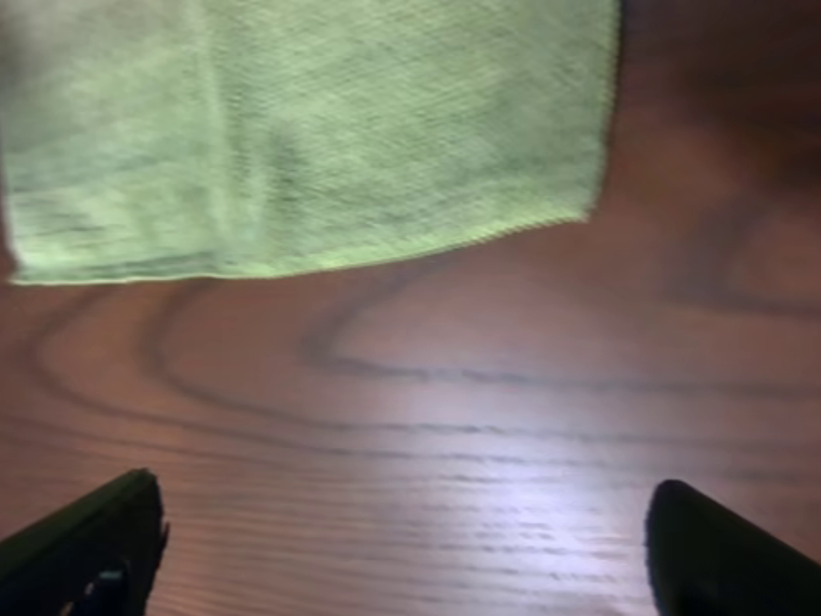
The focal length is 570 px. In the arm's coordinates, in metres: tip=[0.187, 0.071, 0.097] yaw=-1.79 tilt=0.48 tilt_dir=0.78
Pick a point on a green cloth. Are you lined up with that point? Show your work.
Green cloth: at (240, 139)
Going straight down, the gripper lands at: (530, 363)
Offset right in the image ≈ -0.114 m
Offset up in the image ≈ 0.078 m
Image right, in the arm's axes = (cos(yaw), sin(yaw)) = (cos(-1.79), sin(-1.79)) = (-0.217, -0.976)
Image up, in the arm's axes = (-sin(yaw), cos(yaw)) = (0.976, -0.217)
Move = offset right · image right + offset up · image up = -0.114 · (-0.217, -0.976) + 0.078 · (0.976, -0.217) = (0.101, 0.094) m
Goal = tip + move = (0.187, 0.071) + (0.101, 0.094) = (0.288, 0.165) m
Length of the move = √(0.101² + 0.094²) = 0.138 m
Lined up (within 0.02 m)? 0.138 ≥ 0.02, so no
